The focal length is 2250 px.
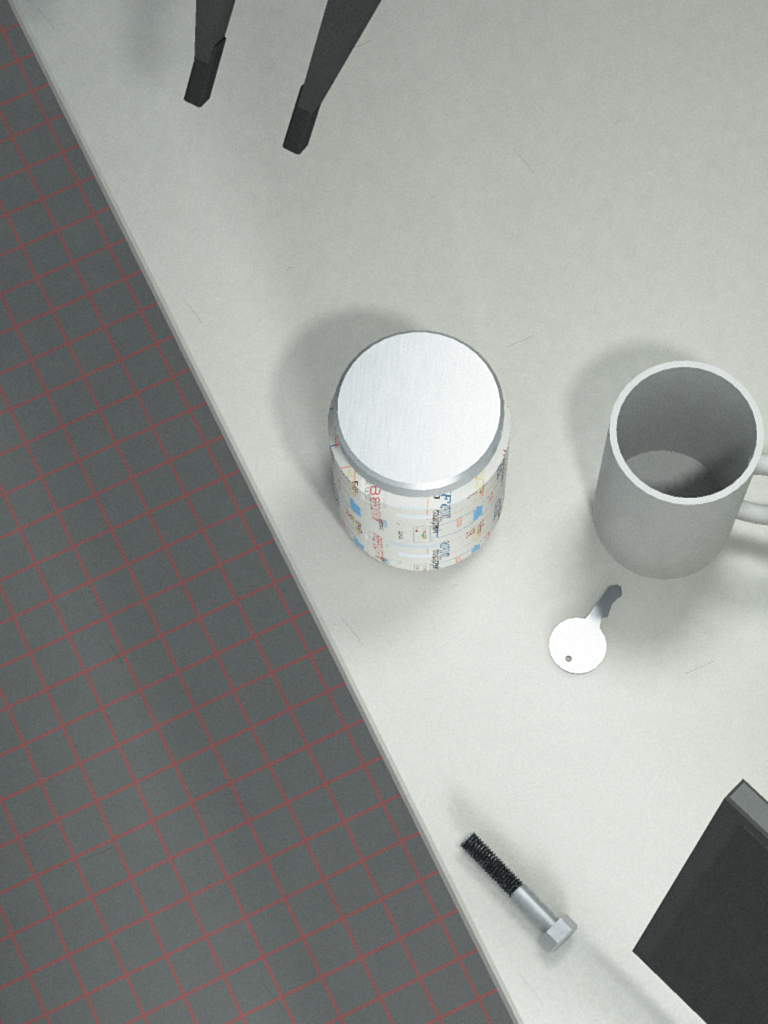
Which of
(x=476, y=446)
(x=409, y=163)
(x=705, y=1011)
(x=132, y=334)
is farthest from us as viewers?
(x=132, y=334)

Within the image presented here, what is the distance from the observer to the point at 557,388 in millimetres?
1128

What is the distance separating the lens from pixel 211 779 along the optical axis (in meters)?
1.904

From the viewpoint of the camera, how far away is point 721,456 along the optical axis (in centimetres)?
108.0

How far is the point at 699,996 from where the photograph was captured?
89.6 centimetres

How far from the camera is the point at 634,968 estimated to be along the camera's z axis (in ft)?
3.395

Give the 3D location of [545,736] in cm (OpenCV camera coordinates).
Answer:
(7.7, 10.7, 107.1)

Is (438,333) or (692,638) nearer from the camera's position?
(438,333)

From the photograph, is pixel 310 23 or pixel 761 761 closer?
pixel 761 761

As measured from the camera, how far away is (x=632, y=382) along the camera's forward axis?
1009 millimetres

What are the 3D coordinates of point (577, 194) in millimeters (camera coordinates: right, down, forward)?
(100, -164, 1163)

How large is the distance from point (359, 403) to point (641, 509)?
0.445 ft

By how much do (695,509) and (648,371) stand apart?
66 mm

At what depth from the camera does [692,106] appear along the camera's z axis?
3.865 ft

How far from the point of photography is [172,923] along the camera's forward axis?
6.119 feet

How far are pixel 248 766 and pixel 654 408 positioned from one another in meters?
0.924

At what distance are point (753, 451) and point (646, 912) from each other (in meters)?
0.220
